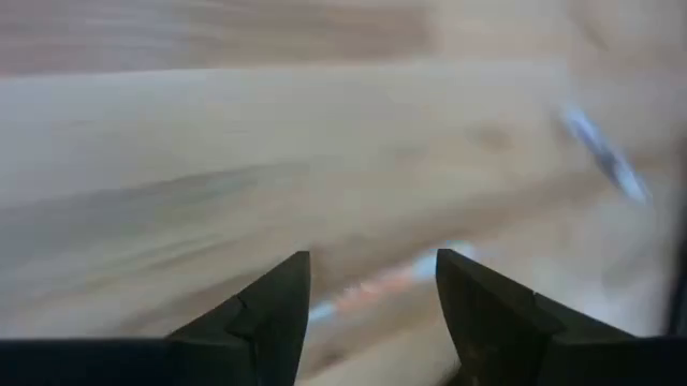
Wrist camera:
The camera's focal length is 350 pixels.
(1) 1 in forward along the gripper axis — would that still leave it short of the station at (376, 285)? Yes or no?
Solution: Yes.
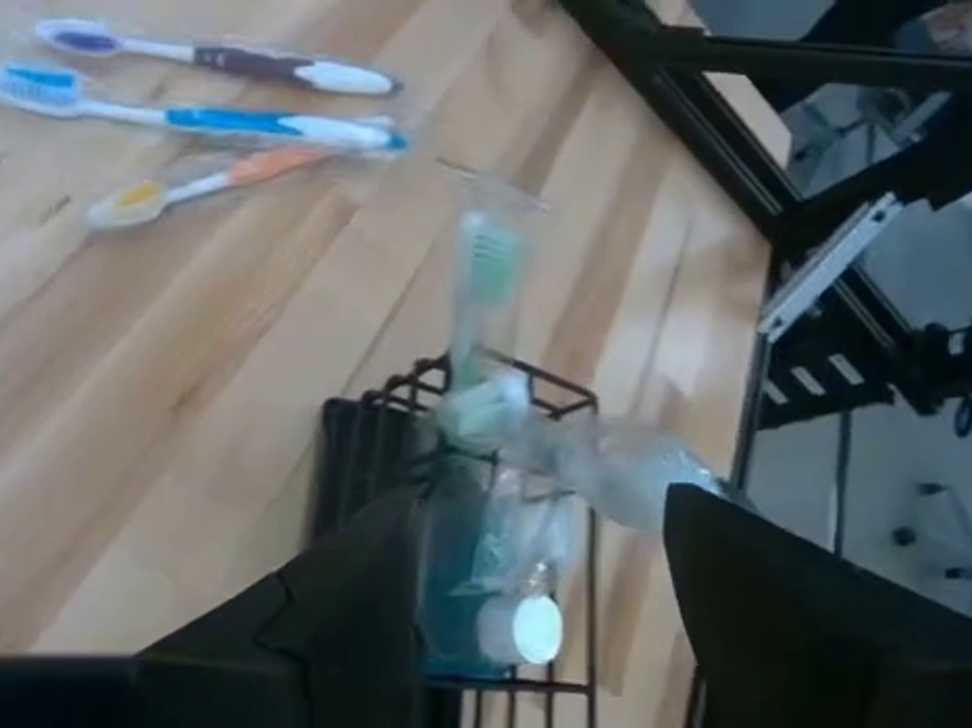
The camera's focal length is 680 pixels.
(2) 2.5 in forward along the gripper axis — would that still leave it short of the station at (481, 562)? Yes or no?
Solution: Yes.
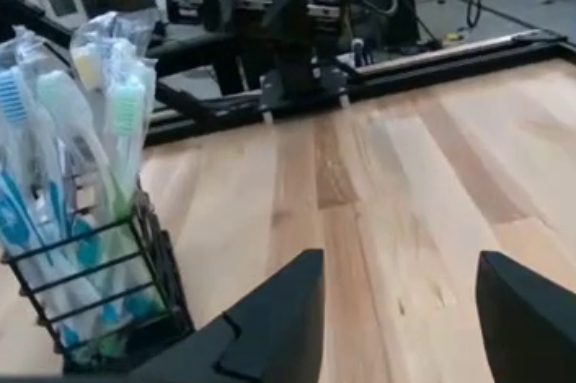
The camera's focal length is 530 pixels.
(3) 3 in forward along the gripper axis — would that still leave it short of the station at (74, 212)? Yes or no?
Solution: Yes.
